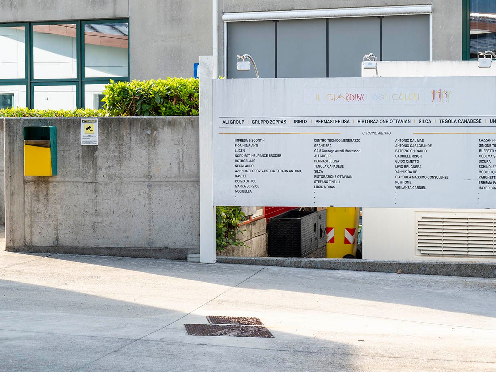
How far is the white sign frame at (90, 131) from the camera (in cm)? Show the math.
Endpoints: (89, 118), (89, 145)
Physical size ≈ 36.2 cm
Apparent size = 145 − 118 = 27 px
Focal length ≈ 730 px
Depth = focal length × physical size / apparent size = 730 × 36.2 / 27 = 978.7 cm
